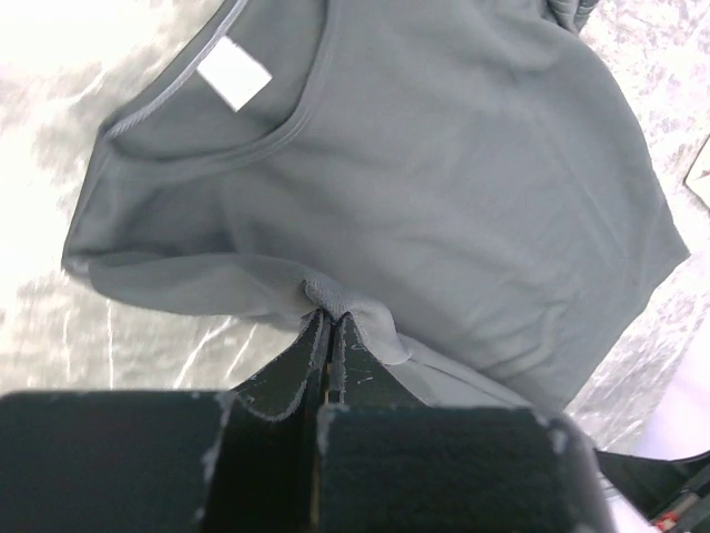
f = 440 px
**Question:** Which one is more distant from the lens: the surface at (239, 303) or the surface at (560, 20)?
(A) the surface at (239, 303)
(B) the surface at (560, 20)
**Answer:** (B) the surface at (560, 20)

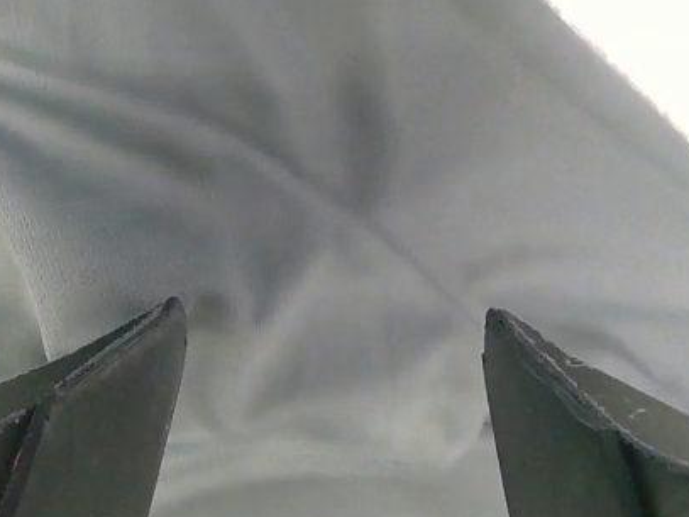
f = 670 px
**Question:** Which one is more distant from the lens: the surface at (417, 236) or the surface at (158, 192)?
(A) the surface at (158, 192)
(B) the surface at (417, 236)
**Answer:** (B) the surface at (417, 236)

